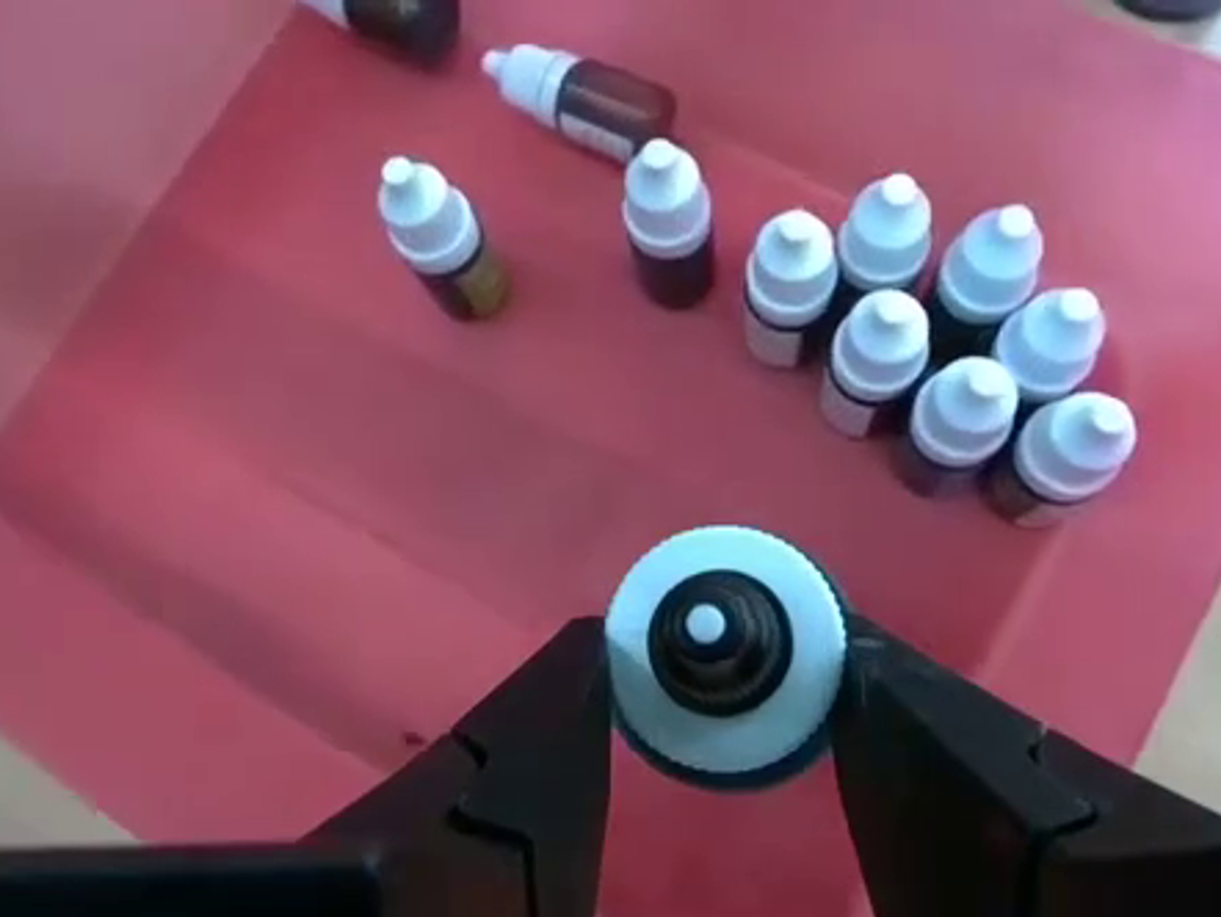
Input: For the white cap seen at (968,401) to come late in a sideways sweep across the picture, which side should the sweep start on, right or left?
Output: left
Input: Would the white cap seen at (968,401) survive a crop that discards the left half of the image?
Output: yes
